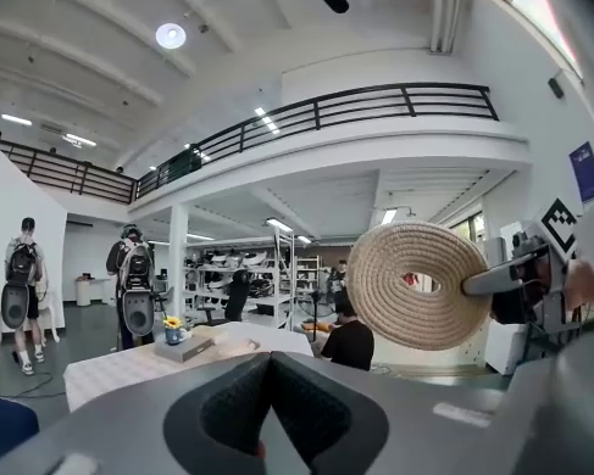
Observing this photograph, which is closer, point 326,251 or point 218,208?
point 218,208

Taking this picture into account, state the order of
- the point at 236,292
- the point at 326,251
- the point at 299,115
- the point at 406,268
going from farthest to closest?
the point at 326,251 > the point at 299,115 > the point at 236,292 > the point at 406,268

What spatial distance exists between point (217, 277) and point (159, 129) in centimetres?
406.7

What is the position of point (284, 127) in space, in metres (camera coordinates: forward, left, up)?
(2.625, 0.148, 1.679)

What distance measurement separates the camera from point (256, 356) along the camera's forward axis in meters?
0.089

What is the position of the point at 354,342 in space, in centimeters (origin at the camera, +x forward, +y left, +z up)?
(151.8, -55.5, -95.5)

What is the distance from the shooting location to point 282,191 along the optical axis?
3542mm

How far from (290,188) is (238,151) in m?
1.129

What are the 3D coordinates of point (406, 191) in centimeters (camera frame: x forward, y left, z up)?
(320.0, -201.4, 86.5)

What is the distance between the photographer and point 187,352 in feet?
2.018

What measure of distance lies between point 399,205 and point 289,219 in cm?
253.6

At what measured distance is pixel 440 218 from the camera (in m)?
3.744

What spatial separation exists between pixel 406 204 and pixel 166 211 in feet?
16.421

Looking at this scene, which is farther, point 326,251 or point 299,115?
point 326,251

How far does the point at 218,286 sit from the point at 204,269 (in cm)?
37.3

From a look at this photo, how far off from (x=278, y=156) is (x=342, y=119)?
1039 mm

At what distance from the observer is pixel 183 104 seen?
11.011ft

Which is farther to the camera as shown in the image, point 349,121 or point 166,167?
point 166,167

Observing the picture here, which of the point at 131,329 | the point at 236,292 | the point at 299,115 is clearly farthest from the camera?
the point at 299,115

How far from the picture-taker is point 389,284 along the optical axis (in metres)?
0.244

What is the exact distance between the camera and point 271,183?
254.3 cm

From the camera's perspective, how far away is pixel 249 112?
342.3cm

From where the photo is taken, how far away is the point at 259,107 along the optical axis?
3.296 m
